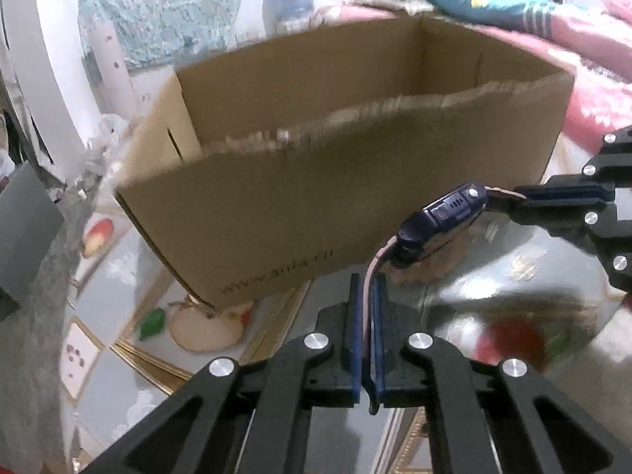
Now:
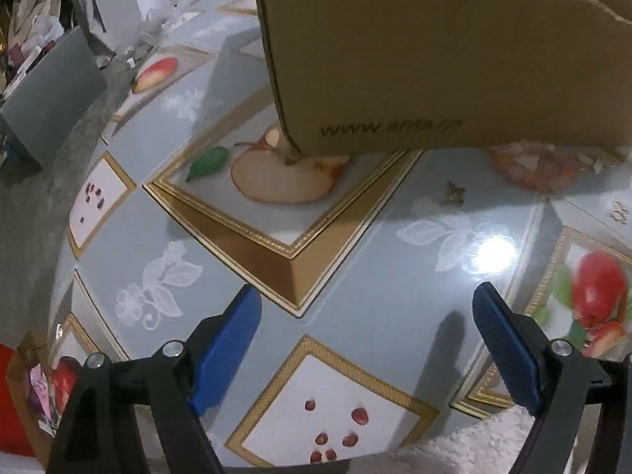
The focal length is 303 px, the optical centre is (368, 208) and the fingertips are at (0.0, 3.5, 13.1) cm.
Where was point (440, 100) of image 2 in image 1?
[300, 244]
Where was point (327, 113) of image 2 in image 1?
[220, 278]
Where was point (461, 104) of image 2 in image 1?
[320, 241]
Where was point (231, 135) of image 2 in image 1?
[164, 296]
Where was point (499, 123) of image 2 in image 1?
[366, 240]
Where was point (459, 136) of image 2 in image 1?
[338, 260]
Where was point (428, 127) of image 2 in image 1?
[304, 264]
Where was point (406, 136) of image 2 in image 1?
[291, 275]
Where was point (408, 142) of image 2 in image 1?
[295, 279]
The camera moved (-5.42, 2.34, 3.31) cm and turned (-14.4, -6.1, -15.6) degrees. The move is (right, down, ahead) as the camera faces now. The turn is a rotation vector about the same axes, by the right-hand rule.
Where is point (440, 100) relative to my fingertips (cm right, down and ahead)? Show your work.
Same point in image 1: (300, 244)
Lens distortion: small
Corrected for the turn = (300, 244) rotated by (14.4, 6.1, 15.6) degrees = (336, 153)
Disparity in x = 336 - 440 = -104 px
Pixels from centre = 336 - 368 = -32 px
Depth = (focal length * move right - pixels from centre * move ahead) / disparity = (303 * (-5.42) - (-32) * 3.31) / (-104) = (-1642.26 - (-105.92)) / (-104) = -1536.34 / (-104) = 14.8 cm
Right of the camera ≈ 3.8 cm
Down from the camera ≈ -5.6 cm
From the fingertips = (right, down, depth) - fingertips = (3.8, -5.6, 14.8) - (0.0, 3.5, 13.1) = (3.8, -9.1, 1.7) cm
If I closed now, would that point be between the fingertips? no
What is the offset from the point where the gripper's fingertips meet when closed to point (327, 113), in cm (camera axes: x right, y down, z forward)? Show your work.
Same point in image 1: (220, 278)
Lens distortion: too large to triangulate
Estimated depth ≈ 14.2 cm
Right of the camera ≈ -2.0 cm
Down from the camera ≈ -4.7 cm
From the fingertips = (right, down, depth) - fingertips = (-2.0, -4.7, 14.2) - (0.0, 3.5, 13.1) = (-2.0, -8.2, 1.1) cm
If I closed now, would that point be between the fingertips? no
